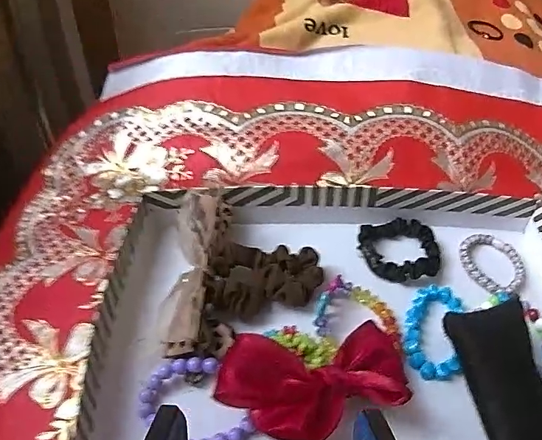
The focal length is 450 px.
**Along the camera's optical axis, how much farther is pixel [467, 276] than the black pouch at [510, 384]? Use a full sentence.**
The depth of pixel [467, 276] exceeds that of the black pouch at [510, 384] by 101mm.

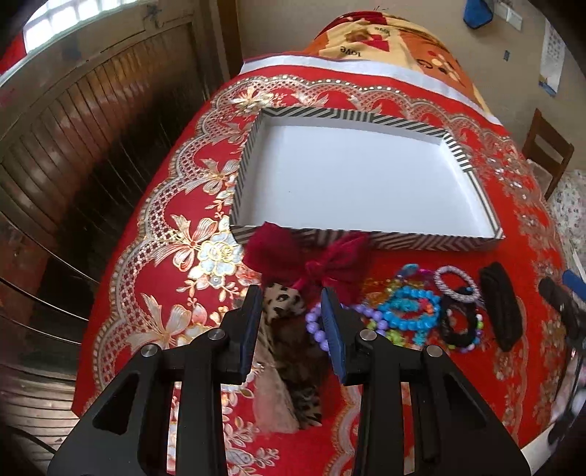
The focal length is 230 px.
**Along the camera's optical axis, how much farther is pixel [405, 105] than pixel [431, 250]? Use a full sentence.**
The depth of pixel [405, 105] exceeds that of pixel [431, 250] by 138mm.

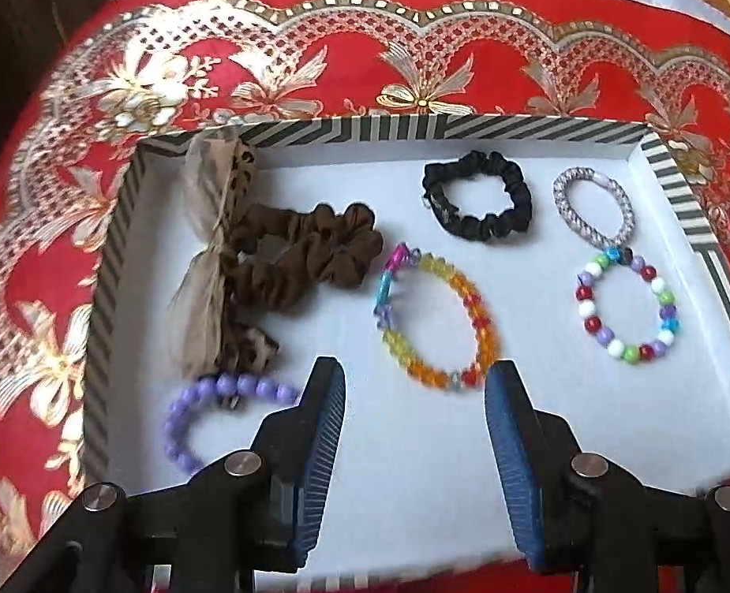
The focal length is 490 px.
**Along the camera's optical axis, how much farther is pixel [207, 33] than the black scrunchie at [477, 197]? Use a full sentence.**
The depth of pixel [207, 33] exceeds that of the black scrunchie at [477, 197] by 42mm.

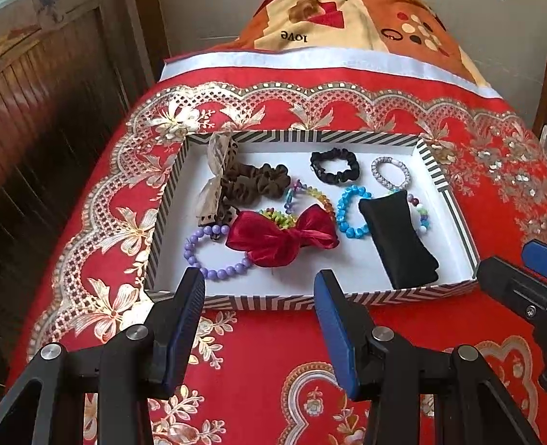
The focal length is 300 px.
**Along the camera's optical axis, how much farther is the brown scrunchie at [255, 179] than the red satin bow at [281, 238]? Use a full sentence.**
The depth of the brown scrunchie at [255, 179] exceeds that of the red satin bow at [281, 238] by 72mm.

